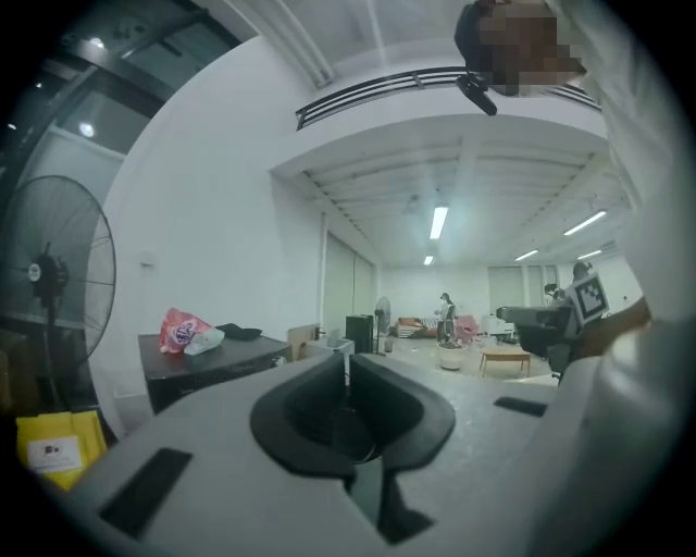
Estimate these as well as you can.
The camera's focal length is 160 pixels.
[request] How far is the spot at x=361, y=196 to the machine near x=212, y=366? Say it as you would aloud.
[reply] Two hundred sixty centimetres
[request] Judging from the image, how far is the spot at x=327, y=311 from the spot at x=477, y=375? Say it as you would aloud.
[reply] Three hundred seven centimetres
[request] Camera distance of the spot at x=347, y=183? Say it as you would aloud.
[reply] Two hundred ten centimetres
